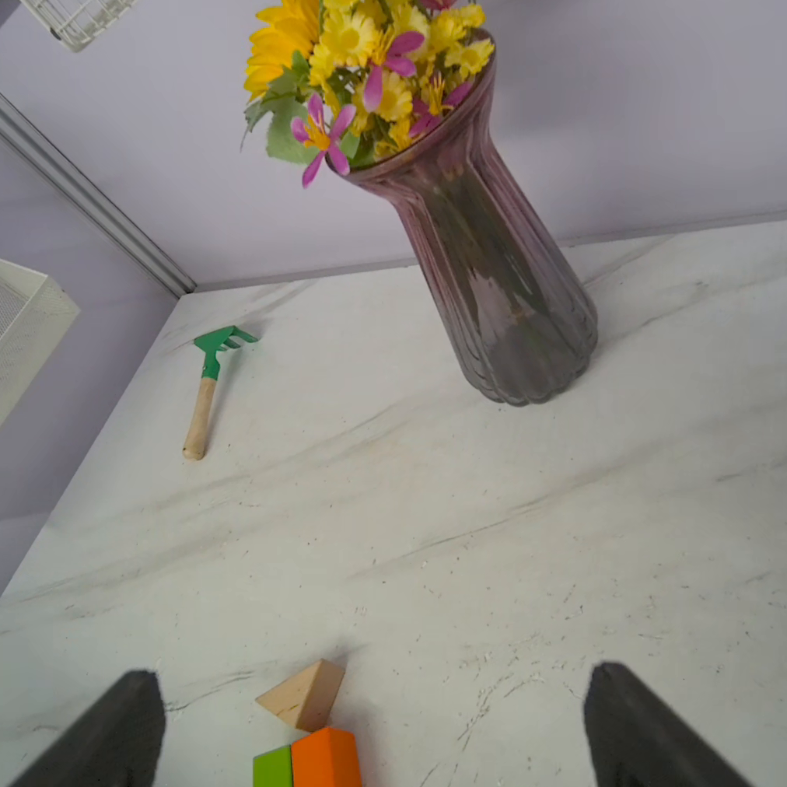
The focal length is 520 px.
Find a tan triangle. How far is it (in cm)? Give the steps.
Location: (301, 701)
Edge pixels: (280, 718), (341, 680)
Span in pixels = sqrt((341 - 280)^2 + (718 - 680)^2) = 72 px
True span ≈ 4.4 cm
Depth = focal length * true span / span in pixels = 520 * 4.4 / 72 = 31.8 cm
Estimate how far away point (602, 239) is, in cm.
44.4
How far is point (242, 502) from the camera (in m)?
0.504
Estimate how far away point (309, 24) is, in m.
0.252
